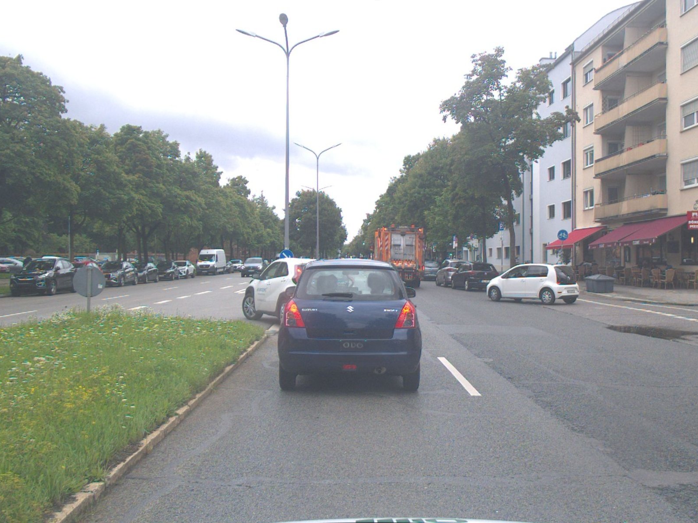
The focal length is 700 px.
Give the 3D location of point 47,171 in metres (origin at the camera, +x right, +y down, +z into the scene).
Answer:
(-14.31, -4.11, 34.02)

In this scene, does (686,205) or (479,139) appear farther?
(479,139)

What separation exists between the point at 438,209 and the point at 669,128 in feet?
74.0

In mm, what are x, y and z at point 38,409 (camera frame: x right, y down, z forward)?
(-2362, 1074, 5463)

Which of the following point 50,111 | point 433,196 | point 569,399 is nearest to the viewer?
point 569,399

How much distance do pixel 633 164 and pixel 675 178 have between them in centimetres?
413

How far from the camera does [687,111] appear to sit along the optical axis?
33980 millimetres

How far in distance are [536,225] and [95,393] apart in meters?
57.3

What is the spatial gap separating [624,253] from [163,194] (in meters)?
33.7

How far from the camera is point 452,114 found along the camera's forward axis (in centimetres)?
3669

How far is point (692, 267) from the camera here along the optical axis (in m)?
33.4

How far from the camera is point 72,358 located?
8628 mm

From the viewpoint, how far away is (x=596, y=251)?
4595 centimetres

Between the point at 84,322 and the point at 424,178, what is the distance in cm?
5089

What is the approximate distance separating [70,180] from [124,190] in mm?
9875

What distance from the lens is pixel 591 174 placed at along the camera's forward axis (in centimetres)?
4687

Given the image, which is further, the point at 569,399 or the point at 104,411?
the point at 569,399

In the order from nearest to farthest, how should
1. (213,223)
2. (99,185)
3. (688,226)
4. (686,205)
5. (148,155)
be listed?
(688,226) < (686,205) < (99,185) < (148,155) < (213,223)

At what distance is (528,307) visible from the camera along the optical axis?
23817 mm

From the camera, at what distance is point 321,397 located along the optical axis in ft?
25.6

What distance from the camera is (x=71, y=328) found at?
1243 cm

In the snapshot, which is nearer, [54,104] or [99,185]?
[54,104]

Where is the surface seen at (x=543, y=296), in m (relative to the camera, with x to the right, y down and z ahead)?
(7.20, 1.23, 25.89)
